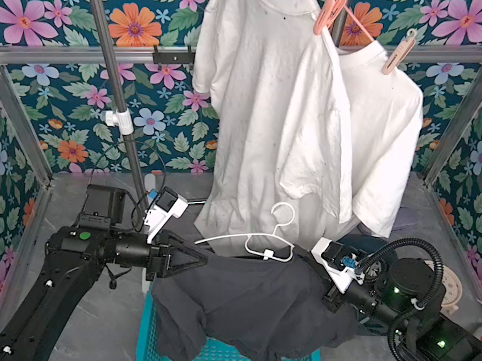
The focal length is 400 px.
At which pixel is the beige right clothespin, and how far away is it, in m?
(406, 44), 0.568 m
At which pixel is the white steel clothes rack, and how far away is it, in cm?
(118, 122), 77.8 cm
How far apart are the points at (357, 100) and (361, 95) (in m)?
0.011
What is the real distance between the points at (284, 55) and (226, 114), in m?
0.253
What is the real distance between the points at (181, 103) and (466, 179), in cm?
80.6
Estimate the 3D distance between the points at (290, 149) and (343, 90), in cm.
15.9
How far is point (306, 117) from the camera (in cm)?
65.9
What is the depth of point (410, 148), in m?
0.638
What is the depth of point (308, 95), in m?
0.636
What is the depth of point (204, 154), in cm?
121.0
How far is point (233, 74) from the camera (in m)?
0.802
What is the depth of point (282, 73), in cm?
68.8
